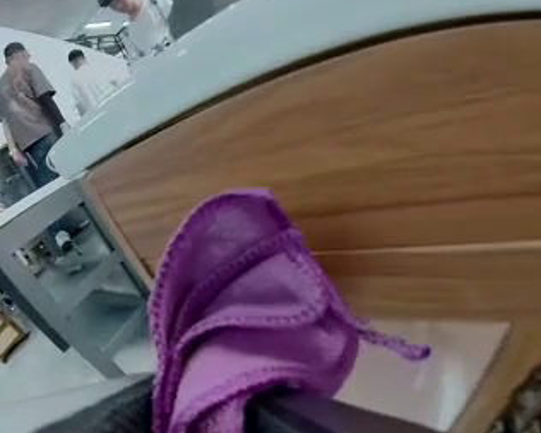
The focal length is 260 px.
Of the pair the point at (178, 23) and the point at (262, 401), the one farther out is the point at (178, 23).
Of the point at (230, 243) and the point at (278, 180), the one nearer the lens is the point at (230, 243).
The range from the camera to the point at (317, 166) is 5 in.
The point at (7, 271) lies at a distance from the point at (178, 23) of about 32 in.
